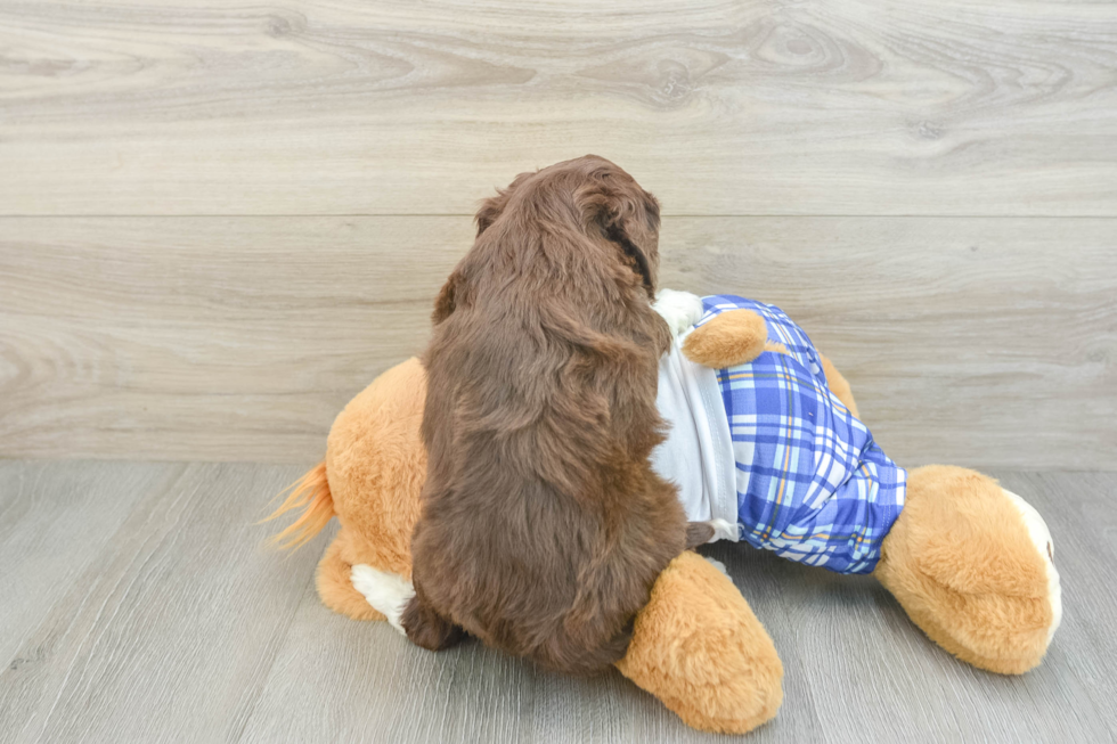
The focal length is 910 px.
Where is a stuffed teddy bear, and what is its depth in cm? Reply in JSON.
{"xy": [751, 490], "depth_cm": 50.2}
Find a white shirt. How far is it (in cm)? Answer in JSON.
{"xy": [695, 439], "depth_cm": 49.9}
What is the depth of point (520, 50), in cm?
59.0
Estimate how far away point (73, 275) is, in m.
0.67
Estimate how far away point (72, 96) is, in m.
0.62
